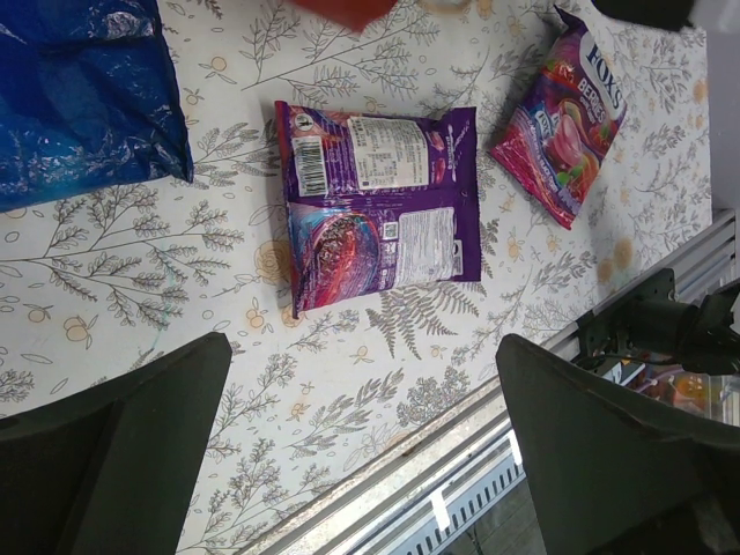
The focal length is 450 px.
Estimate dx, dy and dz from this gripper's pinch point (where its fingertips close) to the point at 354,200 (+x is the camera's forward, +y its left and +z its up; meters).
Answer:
(0.140, 0.008, 0.072)

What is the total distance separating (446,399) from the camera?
39.9 centimetres

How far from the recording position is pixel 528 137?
382 mm

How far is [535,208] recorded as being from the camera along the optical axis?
434 mm

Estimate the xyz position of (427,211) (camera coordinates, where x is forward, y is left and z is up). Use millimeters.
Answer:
(331, -40, 54)

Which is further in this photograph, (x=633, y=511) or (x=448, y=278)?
(x=448, y=278)

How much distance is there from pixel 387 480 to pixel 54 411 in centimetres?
33.3

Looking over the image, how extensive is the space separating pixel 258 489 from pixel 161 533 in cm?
23.0

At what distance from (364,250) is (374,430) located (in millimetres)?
152

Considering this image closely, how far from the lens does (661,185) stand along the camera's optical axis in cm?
56.0

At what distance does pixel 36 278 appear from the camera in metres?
0.230

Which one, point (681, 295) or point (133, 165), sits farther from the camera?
point (681, 295)

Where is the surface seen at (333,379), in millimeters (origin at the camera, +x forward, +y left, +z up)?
(334, 29, -71)

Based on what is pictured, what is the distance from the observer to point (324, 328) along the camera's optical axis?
325mm

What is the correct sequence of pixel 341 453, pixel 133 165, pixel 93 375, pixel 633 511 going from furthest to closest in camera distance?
pixel 341 453, pixel 93 375, pixel 133 165, pixel 633 511

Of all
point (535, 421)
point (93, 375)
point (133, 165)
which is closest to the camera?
point (535, 421)

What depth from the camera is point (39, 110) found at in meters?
0.200

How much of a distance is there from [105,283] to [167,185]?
0.065 metres

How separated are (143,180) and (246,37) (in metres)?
0.110

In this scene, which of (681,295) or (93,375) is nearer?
(93,375)

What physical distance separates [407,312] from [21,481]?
31.2 centimetres

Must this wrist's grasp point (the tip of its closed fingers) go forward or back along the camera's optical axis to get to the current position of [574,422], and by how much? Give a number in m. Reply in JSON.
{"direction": "back", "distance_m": 0.054}

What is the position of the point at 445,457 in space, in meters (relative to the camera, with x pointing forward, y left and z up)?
(0.408, -0.067, -0.158)

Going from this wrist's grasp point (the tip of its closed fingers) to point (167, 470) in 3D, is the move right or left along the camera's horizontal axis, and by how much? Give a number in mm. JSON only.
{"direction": "left", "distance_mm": 44}

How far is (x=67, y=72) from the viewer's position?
0.209m

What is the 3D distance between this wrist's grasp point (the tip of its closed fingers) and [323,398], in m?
0.196

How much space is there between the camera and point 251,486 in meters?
0.309
